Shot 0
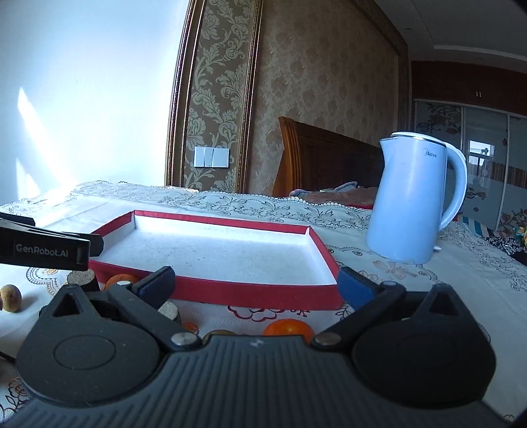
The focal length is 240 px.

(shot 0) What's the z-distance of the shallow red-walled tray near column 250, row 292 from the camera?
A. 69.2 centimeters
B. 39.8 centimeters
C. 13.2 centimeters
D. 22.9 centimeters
D

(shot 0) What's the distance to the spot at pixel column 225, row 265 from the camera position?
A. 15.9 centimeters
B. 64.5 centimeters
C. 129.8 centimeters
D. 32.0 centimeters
D

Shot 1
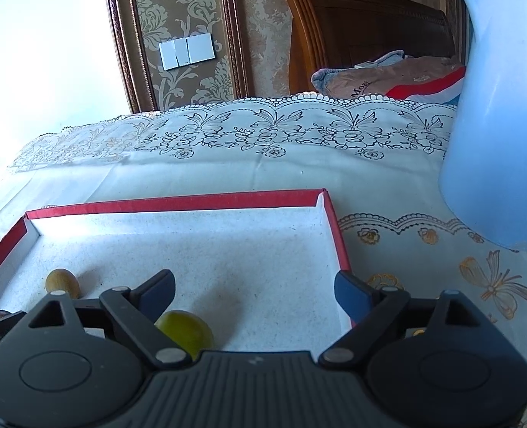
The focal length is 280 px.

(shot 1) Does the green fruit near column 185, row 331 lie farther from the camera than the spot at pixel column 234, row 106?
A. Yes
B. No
B

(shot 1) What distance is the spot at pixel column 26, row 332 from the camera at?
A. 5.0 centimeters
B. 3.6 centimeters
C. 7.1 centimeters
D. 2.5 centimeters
A

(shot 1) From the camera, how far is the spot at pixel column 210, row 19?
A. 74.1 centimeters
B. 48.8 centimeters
A

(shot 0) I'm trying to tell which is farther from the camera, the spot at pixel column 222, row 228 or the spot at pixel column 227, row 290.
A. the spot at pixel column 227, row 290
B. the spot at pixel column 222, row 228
B

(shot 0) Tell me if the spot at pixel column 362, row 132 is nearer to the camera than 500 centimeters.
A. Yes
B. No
A

